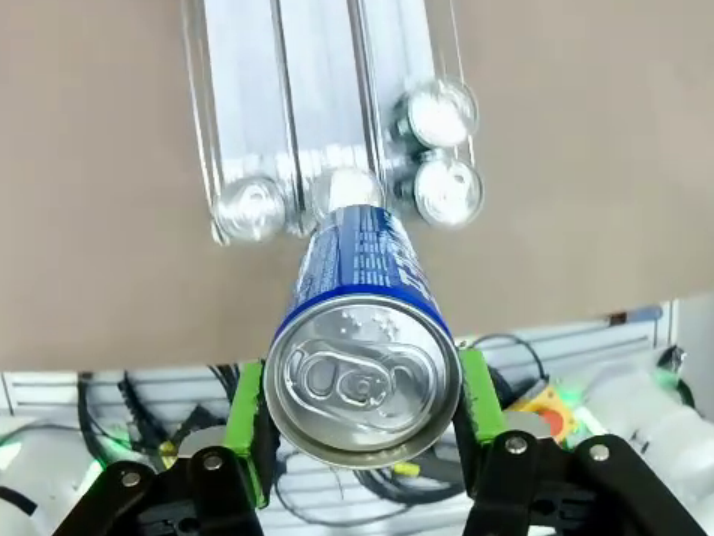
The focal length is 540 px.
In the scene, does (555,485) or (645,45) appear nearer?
(555,485)

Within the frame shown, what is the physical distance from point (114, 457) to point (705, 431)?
76.0cm

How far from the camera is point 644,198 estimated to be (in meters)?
0.55

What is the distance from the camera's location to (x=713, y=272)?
57.5cm

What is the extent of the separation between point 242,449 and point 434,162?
0.30 meters

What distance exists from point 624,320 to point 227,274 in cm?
56.2

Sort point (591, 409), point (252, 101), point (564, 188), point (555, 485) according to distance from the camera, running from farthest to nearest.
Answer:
point (591, 409) → point (564, 188) → point (252, 101) → point (555, 485)

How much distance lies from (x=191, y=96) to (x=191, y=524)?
46.1 cm

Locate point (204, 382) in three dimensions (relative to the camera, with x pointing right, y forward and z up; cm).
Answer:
(-19.9, 68.9, -15.2)

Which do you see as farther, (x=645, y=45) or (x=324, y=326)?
(x=645, y=45)

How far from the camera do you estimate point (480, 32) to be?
1.646 feet

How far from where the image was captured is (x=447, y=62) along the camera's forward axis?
504 millimetres

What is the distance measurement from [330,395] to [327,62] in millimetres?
426

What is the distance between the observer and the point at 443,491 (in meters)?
0.73

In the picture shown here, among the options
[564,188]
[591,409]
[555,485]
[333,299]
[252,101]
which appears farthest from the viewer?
[591,409]

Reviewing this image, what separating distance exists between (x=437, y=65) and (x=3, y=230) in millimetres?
485

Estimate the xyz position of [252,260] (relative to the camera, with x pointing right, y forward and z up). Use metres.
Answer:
(-0.101, 0.523, 0.007)

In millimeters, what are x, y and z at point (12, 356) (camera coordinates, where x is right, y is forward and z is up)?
(-383, 519, -105)

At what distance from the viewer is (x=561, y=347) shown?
727mm

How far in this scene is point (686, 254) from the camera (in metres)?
0.57

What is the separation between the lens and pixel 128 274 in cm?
51.5

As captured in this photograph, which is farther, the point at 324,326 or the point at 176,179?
the point at 176,179

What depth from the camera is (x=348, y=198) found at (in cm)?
37.3
